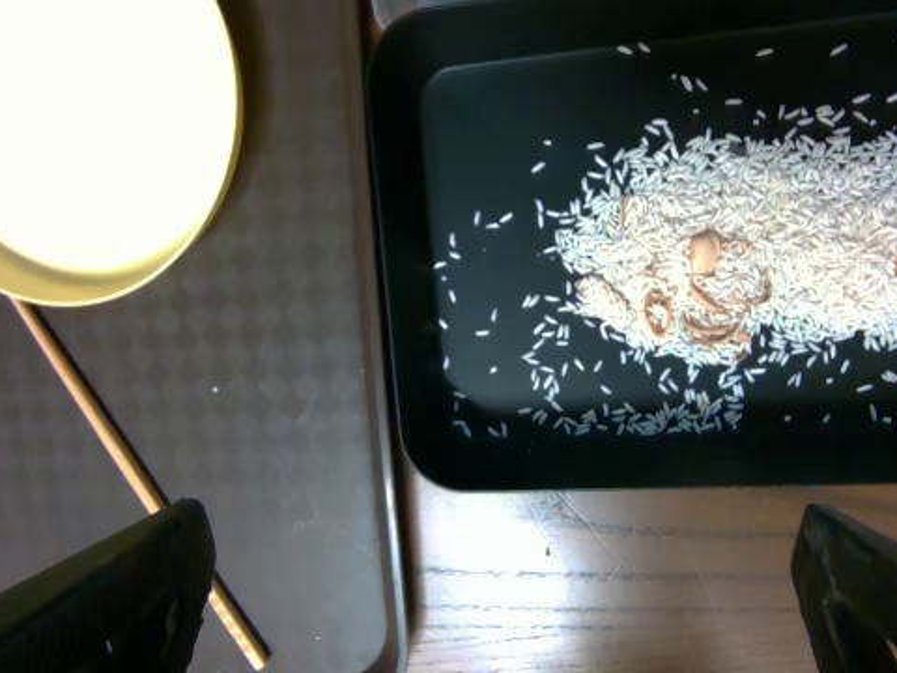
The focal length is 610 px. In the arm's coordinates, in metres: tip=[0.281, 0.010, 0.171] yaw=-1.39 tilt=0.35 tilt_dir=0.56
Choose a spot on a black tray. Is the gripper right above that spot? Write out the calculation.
Black tray: pixel (498, 75)
Going straight down, the gripper lands at: (551, 369)
Error right in the picture ≈ -0.024 m
Error up in the picture ≈ 0.127 m
Picture right, in the arm's axes = (cos(yaw), sin(yaw)) = (cos(-1.39), sin(-1.39)) = (0.180, -0.984)
Picture up, in the arm's axes = (-sin(yaw), cos(yaw)) = (0.984, 0.180)
Move = error right × picture right + error up × picture up = -0.024 × (0.180, -0.984) + 0.127 × (0.984, 0.180) = (0.121, 0.046) m
Goal = tip + move = (0.281, 0.010) + (0.121, 0.046) = (0.402, 0.056) m
Length of the move = √(0.121² + 0.046²) = 0.129 m
Lined up (within 0.02 m)? 0.129 ≥ 0.02, so no
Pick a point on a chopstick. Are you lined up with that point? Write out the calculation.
Chopstick: pixel (120, 451)
Going straight down, the gripper lands at: (551, 369)
Error right in the picture ≈ -0.220 m
Error up in the picture ≈ -0.049 m
Picture right, in the arm's axes = (cos(yaw), sin(yaw)) = (cos(-1.39), sin(-1.39)) = (0.180, -0.984)
Picture up, in the arm's axes = (-sin(yaw), cos(yaw)) = (0.984, 0.180)
Move = error right × picture right + error up × picture up = -0.220 × (0.180, -0.984) + (-0.049) × (0.984, 0.180) = (-0.088, 0.208) m
Goal = tip + move = (0.281, 0.010) + (-0.088, 0.208) = (0.193, 0.218) m
Length of the move = √((-0.088)² + 0.208²) = 0.226 m
Lined up (within 0.02 m)? 0.226 ≥ 0.02, so no
